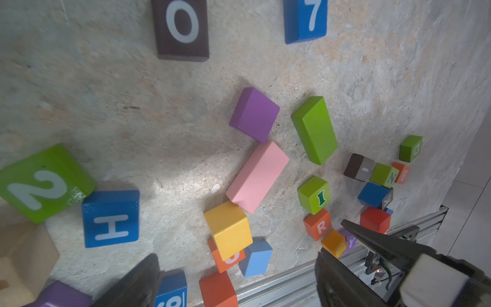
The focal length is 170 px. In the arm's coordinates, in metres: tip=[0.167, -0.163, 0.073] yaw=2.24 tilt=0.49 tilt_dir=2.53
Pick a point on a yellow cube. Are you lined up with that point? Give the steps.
Yellow cube: at (227, 221)
Where the gripper would land: (205, 201)
Gap right in the picture ~ 0.010 m
Gap up in the picture ~ -0.007 m
Picture right, in the arm's axes = (cos(yaw), sin(yaw)) = (cos(2.24), sin(2.24)) = (-0.620, 0.784)
Picture up, in the arm's axes = (-sin(yaw), cos(yaw)) = (-0.784, -0.620)
Move = gap right * picture right + gap up * picture up = 0.010 * (-0.620, 0.784) + (-0.007) * (-0.784, -0.620) = (-0.001, 0.012) m
Goal = tip + move = (0.167, -0.163) + (-0.001, 0.012) = (0.166, -0.151) m
Distance to move = sqrt((-0.001)**2 + 0.012**2) = 0.012 m
Lined up (within 0.02 m)? 0.012 < 0.02, so yes
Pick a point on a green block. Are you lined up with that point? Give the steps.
Green block: at (311, 118)
Where the gripper would land: (205, 201)
Gap right in the picture ~ 0.096 m
Gap up in the picture ~ 0.062 m
Picture right, in the arm's axes = (cos(yaw), sin(yaw)) = (cos(2.24), sin(2.24)) = (-0.620, 0.784)
Picture up, in the arm's axes = (-sin(yaw), cos(yaw)) = (-0.784, -0.620)
Move = gap right * picture right + gap up * picture up = 0.096 * (-0.620, 0.784) + 0.062 * (-0.784, -0.620) = (-0.108, 0.037) m
Goal = tip + move = (0.167, -0.163) + (-0.108, 0.037) = (0.059, -0.126) m
Distance to move = sqrt((-0.108)**2 + 0.037**2) = 0.114 m
Lined up (within 0.02 m)? 0.114 >= 0.02, so no
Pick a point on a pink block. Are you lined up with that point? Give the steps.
Pink block: at (259, 173)
Where the gripper would land: (205, 201)
Gap right in the picture ~ 0.044 m
Gap up in the picture ~ 0.022 m
Picture right, in the arm's axes = (cos(yaw), sin(yaw)) = (cos(2.24), sin(2.24)) = (-0.620, 0.784)
Picture up, in the arm's axes = (-sin(yaw), cos(yaw)) = (-0.784, -0.620)
Move = gap right * picture right + gap up * picture up = 0.044 * (-0.620, 0.784) + 0.022 * (-0.784, -0.620) = (-0.045, 0.021) m
Goal = tip + move = (0.167, -0.163) + (-0.045, 0.021) = (0.122, -0.142) m
Distance to move = sqrt((-0.045)**2 + 0.021**2) = 0.050 m
Lined up (within 0.02 m)? 0.050 >= 0.02, so no
